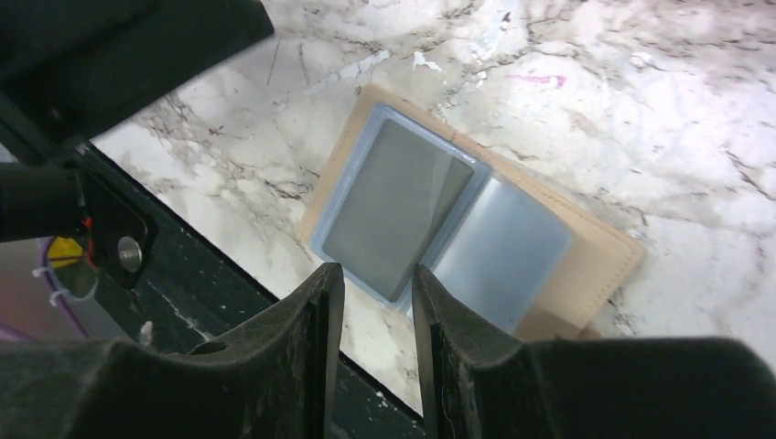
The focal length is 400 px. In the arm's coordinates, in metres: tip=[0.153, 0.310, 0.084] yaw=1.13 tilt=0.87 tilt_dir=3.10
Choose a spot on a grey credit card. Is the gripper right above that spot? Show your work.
Grey credit card: pixel (392, 206)
Where the gripper would land: (433, 247)
Error right in the image ≈ -0.021 m
Error up in the image ≈ 0.021 m
Image right, in the arm's axes = (cos(yaw), sin(yaw)) = (cos(1.13), sin(1.13)) = (0.427, 0.904)
Image up, in the arm's axes = (-sin(yaw), cos(yaw)) = (-0.904, 0.427)
Move = error right × image right + error up × image up = -0.021 × (0.427, 0.904) + 0.021 × (-0.904, 0.427) = (-0.028, -0.010) m
New position = tip + move = (0.153, 0.310) + (-0.028, -0.010) = (0.125, 0.300) m
Distance to move = √((-0.028)² + (-0.010)²) = 0.030 m
Lined up (within 0.02 m)? 0.030 ≥ 0.02, so no
